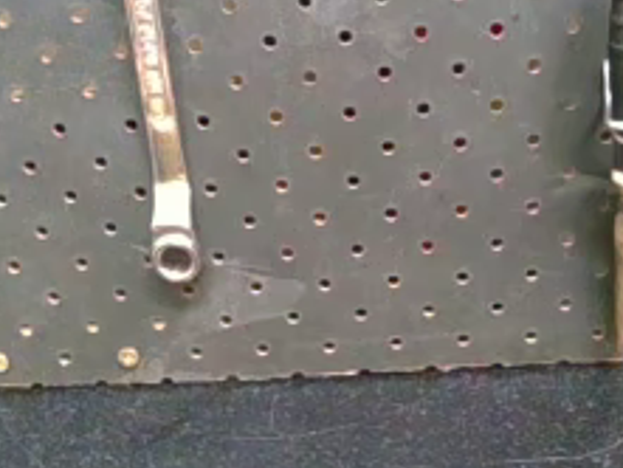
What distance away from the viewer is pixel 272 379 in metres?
0.36

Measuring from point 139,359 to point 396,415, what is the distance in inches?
4.07

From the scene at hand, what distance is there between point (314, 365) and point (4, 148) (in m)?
0.14

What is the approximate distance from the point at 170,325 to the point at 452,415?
0.371 ft

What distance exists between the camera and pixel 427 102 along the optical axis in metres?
0.32

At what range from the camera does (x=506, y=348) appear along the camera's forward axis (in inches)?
13.94

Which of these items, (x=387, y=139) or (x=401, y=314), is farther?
(x=401, y=314)

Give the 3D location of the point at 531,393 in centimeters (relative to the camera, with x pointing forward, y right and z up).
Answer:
(34.3, 8.4, -6.0)

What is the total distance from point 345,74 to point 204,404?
5.35 inches

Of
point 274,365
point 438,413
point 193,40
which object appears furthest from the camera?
point 274,365

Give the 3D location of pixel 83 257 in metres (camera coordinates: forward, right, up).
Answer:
(0.348, -0.086, -0.009)

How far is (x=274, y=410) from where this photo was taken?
0.35 m

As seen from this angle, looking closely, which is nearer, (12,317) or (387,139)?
(387,139)

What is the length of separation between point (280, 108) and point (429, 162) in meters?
0.06

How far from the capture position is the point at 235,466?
32.2 cm

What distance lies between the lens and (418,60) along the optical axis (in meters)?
0.32

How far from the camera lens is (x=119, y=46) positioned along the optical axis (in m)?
0.32

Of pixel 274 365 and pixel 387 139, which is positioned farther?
pixel 274 365

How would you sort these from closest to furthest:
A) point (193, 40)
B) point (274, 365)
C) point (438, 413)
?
point (193, 40) < point (438, 413) < point (274, 365)

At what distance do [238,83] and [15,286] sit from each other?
118mm

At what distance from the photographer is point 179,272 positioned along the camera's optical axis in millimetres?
343

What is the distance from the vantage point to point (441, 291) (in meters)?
0.35

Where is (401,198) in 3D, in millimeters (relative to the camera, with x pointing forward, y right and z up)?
(334, 33, 13)
